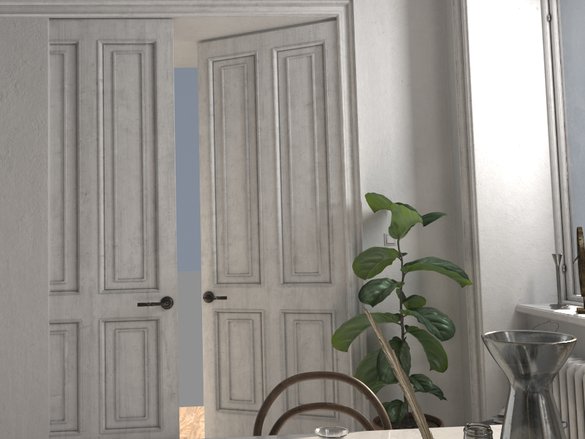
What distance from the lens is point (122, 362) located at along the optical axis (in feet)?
11.5

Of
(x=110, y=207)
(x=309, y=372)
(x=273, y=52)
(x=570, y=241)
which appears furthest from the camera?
(x=273, y=52)

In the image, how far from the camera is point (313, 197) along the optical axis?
3.74 meters

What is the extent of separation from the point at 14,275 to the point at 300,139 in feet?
6.58

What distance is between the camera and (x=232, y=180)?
3937 mm

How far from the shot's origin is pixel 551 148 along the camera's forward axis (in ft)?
11.1

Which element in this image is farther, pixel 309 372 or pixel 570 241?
pixel 570 241

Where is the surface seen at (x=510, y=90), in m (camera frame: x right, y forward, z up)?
(1.30, 3.39, 0.77)

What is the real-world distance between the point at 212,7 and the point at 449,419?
3.04 meters

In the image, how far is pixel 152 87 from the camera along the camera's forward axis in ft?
11.9

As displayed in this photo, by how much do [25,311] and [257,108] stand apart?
1.98 metres

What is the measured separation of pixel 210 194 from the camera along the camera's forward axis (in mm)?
3966

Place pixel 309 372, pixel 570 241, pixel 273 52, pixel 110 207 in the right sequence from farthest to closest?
pixel 273 52 → pixel 110 207 → pixel 570 241 → pixel 309 372

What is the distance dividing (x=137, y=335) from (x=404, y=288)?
1713 millimetres

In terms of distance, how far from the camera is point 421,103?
3.72 meters

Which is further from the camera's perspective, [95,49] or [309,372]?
[95,49]

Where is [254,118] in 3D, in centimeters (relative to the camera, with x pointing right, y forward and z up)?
(-27, 391, 70)

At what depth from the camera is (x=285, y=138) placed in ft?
12.5

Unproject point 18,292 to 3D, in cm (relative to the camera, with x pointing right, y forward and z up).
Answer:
(-169, 345, -45)

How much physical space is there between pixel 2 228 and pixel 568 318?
10.6ft

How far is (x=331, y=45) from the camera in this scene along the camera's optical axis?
12.2ft

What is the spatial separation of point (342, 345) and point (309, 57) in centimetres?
189

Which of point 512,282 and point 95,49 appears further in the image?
point 95,49
